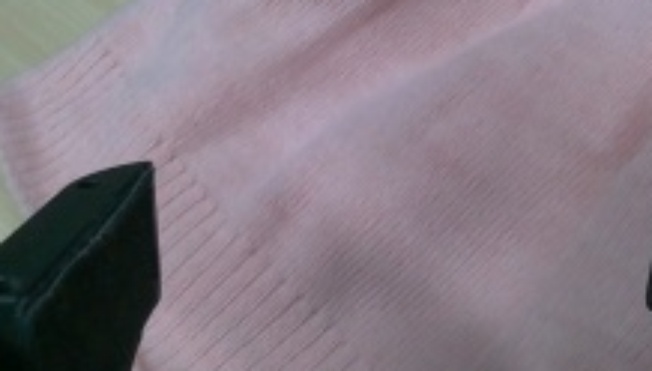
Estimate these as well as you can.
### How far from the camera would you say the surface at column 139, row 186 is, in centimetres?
8.9 cm.

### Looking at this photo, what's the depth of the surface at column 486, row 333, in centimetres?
14.8 cm.

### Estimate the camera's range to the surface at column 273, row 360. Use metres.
0.158 m.

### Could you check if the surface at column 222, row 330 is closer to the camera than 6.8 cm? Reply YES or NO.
NO.

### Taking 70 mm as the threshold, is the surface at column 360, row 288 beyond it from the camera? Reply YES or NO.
YES.

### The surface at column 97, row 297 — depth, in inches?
3.0 in.

